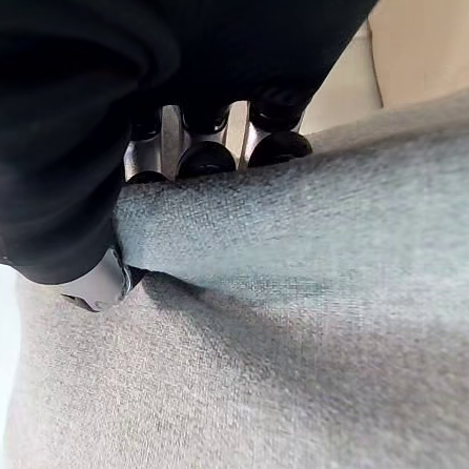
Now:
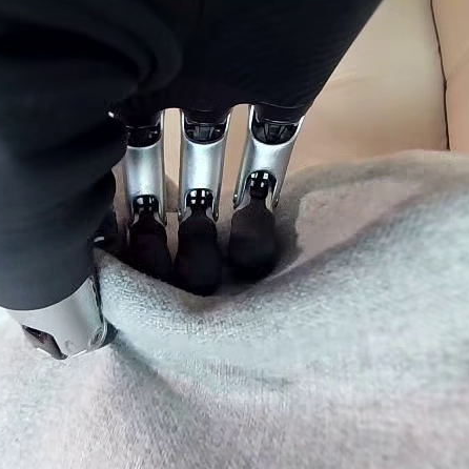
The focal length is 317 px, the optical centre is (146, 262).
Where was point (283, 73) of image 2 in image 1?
on the gripper
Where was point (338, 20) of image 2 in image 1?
on the gripper
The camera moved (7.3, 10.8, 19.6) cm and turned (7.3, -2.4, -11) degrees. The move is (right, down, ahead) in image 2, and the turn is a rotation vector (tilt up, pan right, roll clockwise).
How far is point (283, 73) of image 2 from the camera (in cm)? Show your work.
Match in image 1: it moves with the camera, so can't triangulate
Estimated depth ≈ 7.4 cm
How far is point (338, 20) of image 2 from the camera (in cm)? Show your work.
Match in image 1: it moves with the camera, so can't triangulate
Estimated depth ≈ 5.8 cm
